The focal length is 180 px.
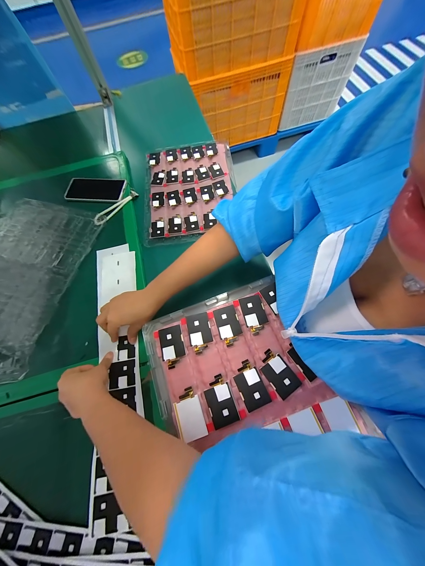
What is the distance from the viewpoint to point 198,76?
1.006 metres

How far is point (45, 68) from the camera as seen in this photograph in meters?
0.605

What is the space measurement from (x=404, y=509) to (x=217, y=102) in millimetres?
1582

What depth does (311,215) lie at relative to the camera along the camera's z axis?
8.73 inches

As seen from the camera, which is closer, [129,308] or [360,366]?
[360,366]

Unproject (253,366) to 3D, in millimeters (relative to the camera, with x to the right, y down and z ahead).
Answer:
(58, 119, 263)

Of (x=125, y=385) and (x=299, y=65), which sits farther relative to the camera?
(x=299, y=65)

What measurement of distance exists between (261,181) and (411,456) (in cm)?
30.3

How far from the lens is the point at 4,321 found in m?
0.371

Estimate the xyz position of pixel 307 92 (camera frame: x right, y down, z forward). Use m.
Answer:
(0.635, -1.283, 1.239)

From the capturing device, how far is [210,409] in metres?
0.245

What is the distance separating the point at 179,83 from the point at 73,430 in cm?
112.9

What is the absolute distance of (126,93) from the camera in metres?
0.680

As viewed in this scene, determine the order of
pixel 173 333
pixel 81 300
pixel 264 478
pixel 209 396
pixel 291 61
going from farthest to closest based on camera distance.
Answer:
1. pixel 291 61
2. pixel 81 300
3. pixel 173 333
4. pixel 209 396
5. pixel 264 478

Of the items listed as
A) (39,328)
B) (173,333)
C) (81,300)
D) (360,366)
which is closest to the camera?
(360,366)

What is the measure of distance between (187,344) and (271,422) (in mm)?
150

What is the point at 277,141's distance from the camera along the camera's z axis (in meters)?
1.466

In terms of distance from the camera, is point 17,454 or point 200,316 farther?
point 17,454

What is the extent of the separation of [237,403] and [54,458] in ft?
1.124

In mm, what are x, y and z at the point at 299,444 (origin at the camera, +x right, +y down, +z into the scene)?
(67, 125, 142)

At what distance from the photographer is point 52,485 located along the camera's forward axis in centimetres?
30.3

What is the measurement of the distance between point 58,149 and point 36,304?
2.406 ft

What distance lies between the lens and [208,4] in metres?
0.839
